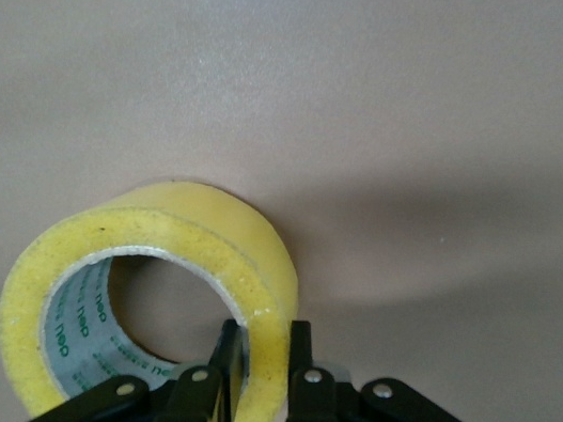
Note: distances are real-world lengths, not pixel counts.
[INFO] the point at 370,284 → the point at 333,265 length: 1.9cm.
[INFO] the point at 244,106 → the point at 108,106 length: 6.6cm.
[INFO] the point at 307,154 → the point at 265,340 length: 8.5cm.
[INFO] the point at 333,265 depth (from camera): 19.7cm.
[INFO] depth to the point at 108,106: 19.9cm.
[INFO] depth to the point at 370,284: 19.6cm.
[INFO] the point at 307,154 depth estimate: 19.0cm.
